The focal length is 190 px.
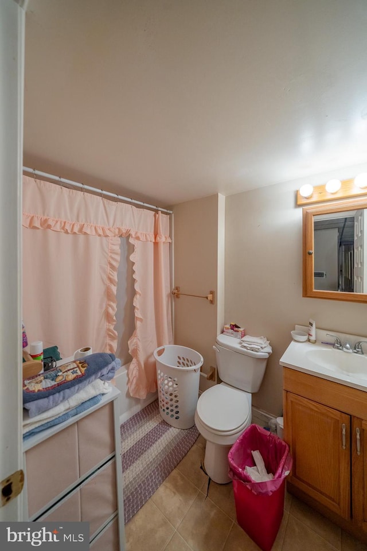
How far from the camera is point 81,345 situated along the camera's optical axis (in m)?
1.51

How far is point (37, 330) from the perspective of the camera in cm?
130

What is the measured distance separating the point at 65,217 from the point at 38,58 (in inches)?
35.2

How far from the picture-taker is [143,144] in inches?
43.6

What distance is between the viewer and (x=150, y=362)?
6.40 ft

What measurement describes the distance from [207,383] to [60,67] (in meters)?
2.41

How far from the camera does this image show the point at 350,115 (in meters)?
0.89

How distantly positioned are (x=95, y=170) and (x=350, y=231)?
1937mm

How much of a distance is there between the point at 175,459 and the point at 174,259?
5.94 feet

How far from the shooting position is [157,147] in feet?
3.72

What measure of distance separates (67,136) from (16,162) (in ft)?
2.76

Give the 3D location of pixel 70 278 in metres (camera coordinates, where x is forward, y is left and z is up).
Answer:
(1.46, 0.88, -0.02)

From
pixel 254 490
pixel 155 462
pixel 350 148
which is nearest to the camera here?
pixel 254 490

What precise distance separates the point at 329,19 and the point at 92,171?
145 centimetres

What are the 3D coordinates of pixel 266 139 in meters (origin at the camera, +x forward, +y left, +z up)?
(1.06, -0.47, 0.77)

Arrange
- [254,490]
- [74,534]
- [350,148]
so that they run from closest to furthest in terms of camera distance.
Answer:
[74,534] < [254,490] < [350,148]

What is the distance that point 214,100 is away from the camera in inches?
31.7

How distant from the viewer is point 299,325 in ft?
5.01

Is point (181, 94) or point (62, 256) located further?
point (62, 256)

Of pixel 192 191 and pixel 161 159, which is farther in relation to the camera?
pixel 192 191

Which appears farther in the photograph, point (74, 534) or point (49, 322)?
point (49, 322)

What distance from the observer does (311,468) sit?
3.60ft

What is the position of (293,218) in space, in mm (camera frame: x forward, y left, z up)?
(1551, -909, 472)
